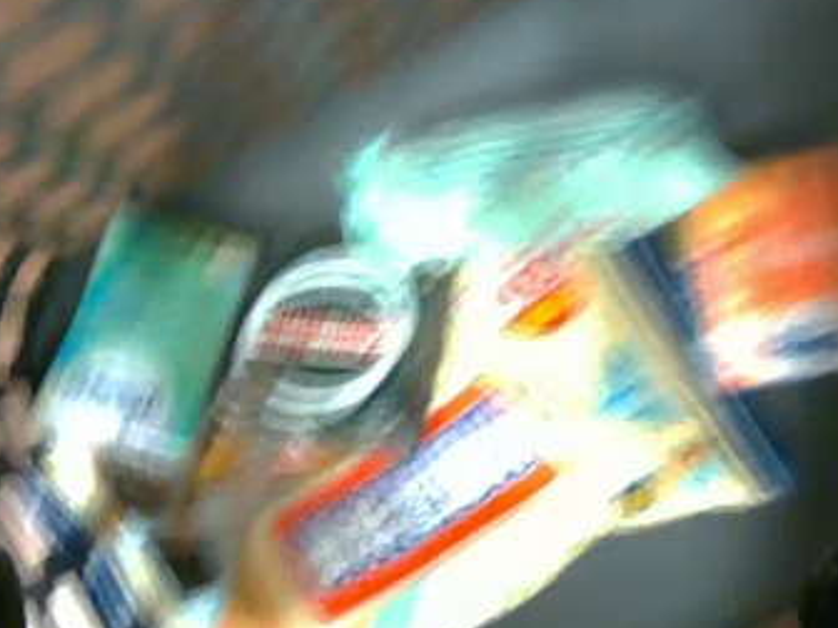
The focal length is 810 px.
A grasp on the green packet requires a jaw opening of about 1.9 inches.
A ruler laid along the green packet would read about 3.5 inches.
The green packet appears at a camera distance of 10.4 inches.
